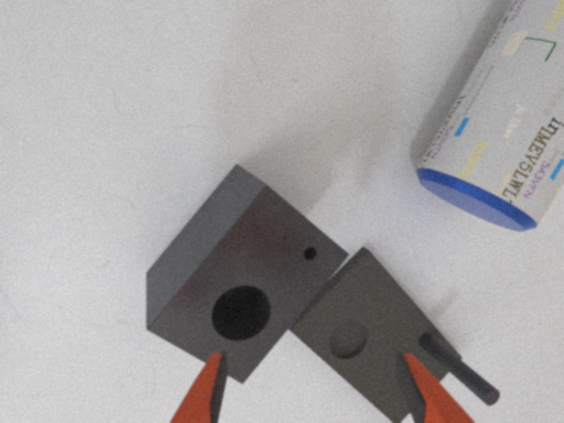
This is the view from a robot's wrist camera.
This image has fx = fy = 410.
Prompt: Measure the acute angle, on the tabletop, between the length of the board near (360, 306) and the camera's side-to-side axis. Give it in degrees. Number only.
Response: 48

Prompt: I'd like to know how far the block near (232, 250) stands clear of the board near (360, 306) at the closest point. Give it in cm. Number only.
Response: 3.4

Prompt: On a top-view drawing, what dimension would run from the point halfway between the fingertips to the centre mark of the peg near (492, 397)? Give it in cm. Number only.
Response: 13.1

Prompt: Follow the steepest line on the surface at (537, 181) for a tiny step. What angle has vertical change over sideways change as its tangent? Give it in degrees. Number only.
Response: 5

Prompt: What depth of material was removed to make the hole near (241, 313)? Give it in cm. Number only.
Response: 2.7

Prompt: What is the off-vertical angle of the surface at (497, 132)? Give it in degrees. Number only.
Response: 37

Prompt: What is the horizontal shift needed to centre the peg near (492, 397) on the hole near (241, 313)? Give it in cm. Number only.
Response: 14.7

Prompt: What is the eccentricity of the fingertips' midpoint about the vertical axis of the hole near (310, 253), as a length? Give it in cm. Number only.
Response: 2.9

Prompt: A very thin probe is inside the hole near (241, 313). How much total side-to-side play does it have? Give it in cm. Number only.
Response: 2.5

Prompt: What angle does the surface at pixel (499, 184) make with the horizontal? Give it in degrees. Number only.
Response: 31

